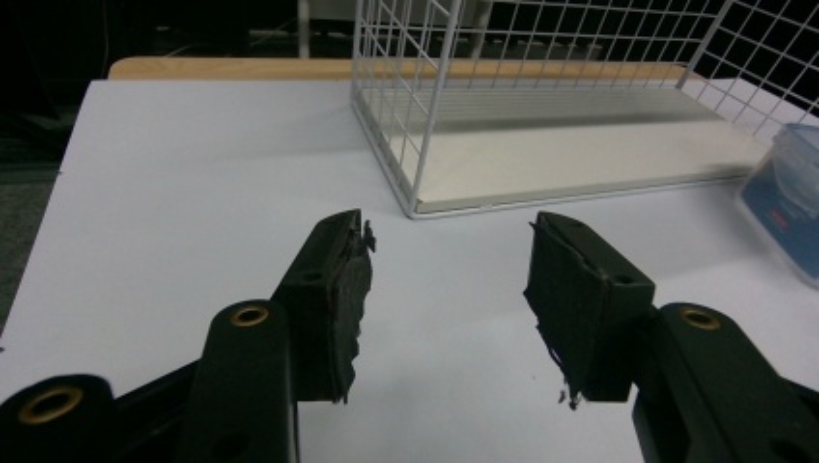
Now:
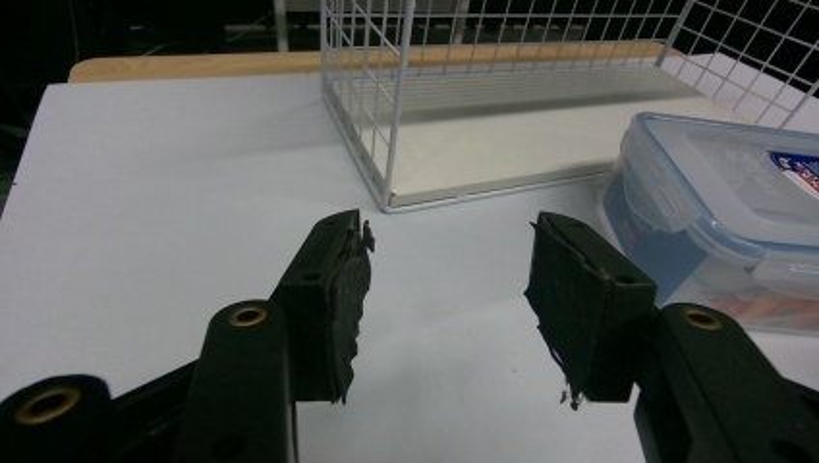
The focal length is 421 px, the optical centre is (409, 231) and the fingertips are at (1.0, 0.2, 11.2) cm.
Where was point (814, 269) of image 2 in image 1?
out of view
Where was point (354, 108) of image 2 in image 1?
[384, 116]
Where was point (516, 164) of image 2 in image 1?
[540, 178]
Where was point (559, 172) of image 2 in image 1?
[581, 188]
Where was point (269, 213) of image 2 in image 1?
[297, 214]
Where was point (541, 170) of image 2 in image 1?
[564, 185]
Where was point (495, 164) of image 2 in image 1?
[519, 177]
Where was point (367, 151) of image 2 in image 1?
[396, 158]
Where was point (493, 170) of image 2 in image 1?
[517, 182]
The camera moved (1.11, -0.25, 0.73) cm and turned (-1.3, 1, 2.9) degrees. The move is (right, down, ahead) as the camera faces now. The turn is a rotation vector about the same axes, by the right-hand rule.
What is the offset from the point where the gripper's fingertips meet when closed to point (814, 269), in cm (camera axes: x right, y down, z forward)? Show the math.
Same point in image 1: out of view, so can't triangulate
Depth by eye ≈ 19.4 cm
Right of the camera = (x - centre x) * depth / focal length = (814 - 409) * 19.4 / 421 = 18.7 cm
Down from the camera = (y - centre y) * depth / focal length = (269 - 231) * 19.4 / 421 = 1.8 cm
Offset = (right, down, depth) - fingertips = (18.7, 1.8, 19.4) - (1.0, 0.2, 11.2) = (17.7, 1.6, 8.2) cm
Between the fingers? no
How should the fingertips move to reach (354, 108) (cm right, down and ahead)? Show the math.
Same point in image 1: (384, 116)
Lens distortion: small, but the point shifts too little to triangulate reliably
Depth by eye ≈ 32.7 cm
Right of the camera = (x - centre x) * depth / focal length = (354 - 409) * 32.7 / 421 = -4.3 cm
Down from the camera = (y - centre y) * depth / focal length = (108 - 231) * 32.7 / 421 = -9.6 cm
Offset = (right, down, depth) - fingertips = (-4.3, -9.6, 32.7) - (1.0, 0.2, 11.2) = (-5.3, -9.8, 21.5) cm
Between the fingers? no
